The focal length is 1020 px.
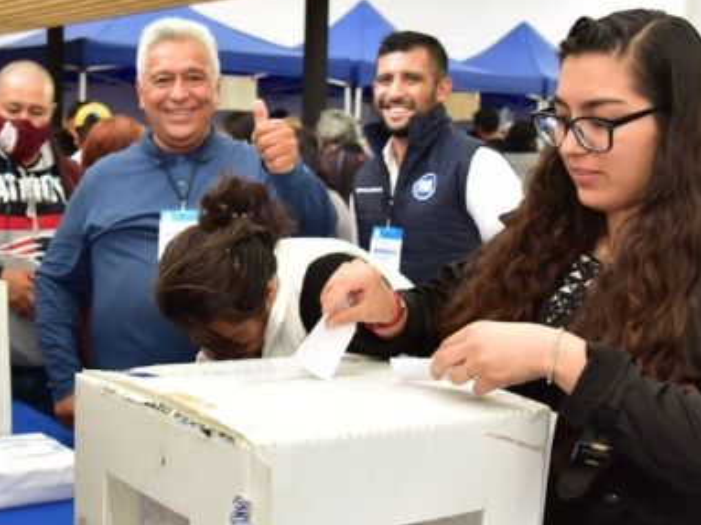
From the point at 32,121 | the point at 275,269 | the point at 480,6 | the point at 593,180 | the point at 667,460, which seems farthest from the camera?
the point at 480,6

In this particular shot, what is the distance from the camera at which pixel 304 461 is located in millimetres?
790

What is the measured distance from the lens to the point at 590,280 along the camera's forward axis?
1236 millimetres

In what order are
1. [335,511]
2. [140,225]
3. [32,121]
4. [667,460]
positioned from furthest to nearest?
1. [32,121]
2. [140,225]
3. [667,460]
4. [335,511]

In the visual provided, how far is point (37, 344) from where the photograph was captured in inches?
100

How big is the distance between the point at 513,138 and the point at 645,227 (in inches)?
173

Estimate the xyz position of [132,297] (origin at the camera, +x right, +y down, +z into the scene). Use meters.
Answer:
(-0.45, 0.07, 2.09)

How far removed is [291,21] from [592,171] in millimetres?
10587

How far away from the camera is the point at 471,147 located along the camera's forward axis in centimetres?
284

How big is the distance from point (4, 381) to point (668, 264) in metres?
1.33

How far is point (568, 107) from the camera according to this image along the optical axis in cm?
117

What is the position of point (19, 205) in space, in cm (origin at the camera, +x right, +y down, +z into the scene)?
(-96, -17, 291)

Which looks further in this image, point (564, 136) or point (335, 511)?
point (564, 136)

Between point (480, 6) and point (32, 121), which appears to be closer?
point (32, 121)

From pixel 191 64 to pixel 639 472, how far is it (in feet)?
4.79

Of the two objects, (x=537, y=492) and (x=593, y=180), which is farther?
(x=593, y=180)

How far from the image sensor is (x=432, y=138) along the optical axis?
288cm

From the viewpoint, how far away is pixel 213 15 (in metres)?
10.4

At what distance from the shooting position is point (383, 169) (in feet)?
9.97

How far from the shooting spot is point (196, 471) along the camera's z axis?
0.84 m

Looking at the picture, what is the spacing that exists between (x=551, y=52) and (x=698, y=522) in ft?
34.8

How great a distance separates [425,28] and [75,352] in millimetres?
10850

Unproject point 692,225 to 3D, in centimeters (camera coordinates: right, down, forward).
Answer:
(34, -4, 111)
